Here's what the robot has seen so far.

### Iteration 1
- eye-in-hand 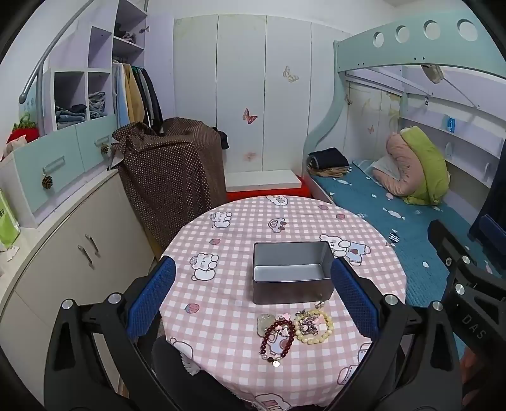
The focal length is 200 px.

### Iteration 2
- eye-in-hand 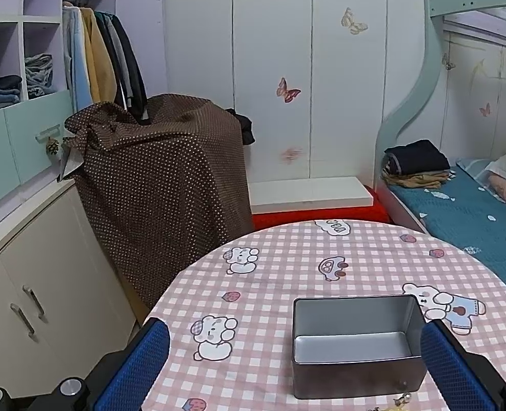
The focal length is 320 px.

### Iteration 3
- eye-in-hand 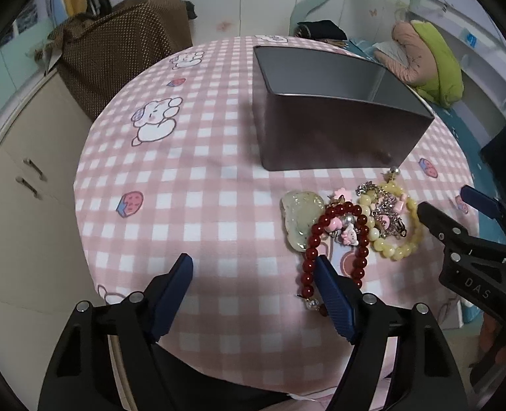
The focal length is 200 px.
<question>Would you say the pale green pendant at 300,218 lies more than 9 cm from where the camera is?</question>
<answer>Yes</answer>
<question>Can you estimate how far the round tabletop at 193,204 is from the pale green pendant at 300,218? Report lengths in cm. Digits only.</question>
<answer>7.5</answer>
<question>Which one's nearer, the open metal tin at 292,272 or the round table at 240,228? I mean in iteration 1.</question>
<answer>open metal tin</answer>
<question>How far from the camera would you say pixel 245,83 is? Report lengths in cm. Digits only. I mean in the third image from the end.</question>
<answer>135.0</answer>
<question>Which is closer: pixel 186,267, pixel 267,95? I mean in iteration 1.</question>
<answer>pixel 186,267</answer>
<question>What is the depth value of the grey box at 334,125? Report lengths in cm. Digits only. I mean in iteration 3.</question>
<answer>11.5</answer>
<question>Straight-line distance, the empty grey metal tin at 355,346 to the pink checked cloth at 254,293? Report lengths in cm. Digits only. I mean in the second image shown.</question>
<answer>17.5</answer>
